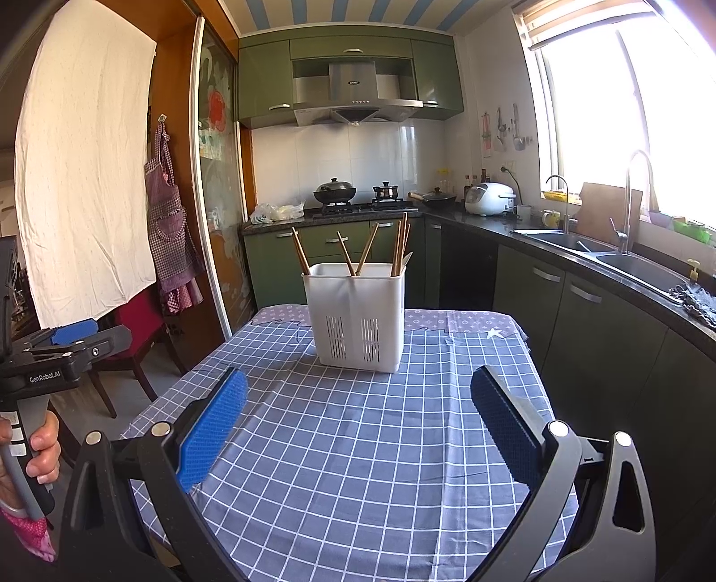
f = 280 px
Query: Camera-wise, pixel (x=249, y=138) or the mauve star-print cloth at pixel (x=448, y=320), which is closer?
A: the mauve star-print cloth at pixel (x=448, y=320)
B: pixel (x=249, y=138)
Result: A
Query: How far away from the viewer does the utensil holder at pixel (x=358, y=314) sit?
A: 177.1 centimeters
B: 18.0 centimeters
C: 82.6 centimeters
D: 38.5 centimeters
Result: D
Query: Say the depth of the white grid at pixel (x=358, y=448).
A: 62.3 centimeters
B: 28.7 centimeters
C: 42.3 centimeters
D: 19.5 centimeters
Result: B
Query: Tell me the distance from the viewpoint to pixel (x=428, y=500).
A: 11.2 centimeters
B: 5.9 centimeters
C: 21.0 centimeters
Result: C
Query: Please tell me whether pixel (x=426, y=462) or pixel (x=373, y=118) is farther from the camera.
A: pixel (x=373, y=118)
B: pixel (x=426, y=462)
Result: A
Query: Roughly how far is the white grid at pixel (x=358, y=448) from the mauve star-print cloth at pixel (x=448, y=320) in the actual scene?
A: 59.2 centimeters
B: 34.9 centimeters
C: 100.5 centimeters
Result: B
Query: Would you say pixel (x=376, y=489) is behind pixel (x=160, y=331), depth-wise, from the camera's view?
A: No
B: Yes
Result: A
